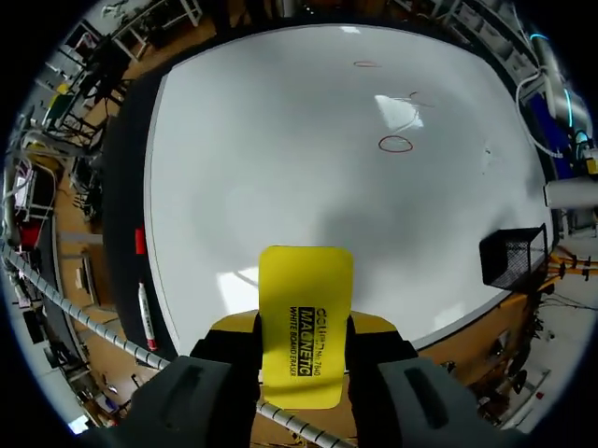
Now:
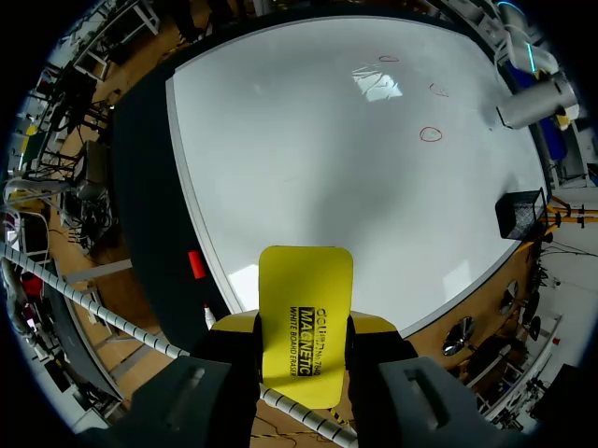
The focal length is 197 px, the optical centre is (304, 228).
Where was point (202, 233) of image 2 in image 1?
[148, 216]
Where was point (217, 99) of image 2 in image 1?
[189, 98]
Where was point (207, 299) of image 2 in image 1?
[142, 275]
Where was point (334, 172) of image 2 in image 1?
[262, 175]
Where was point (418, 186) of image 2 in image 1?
[363, 202]
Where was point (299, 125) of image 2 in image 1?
[243, 126]
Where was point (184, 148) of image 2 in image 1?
[154, 139]
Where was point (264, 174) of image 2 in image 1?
[201, 170]
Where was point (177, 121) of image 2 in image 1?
[158, 115]
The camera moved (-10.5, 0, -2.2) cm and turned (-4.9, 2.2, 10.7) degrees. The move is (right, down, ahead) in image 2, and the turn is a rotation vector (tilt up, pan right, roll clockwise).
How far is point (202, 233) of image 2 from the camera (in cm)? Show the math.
Same point in image 1: (148, 216)
Lens distortion: too large to triangulate
Depth ≈ 23.5 cm
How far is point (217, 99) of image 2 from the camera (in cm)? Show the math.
Same point in image 1: (189, 98)
Lens distortion: too large to triangulate
Depth ≈ 22.7 cm
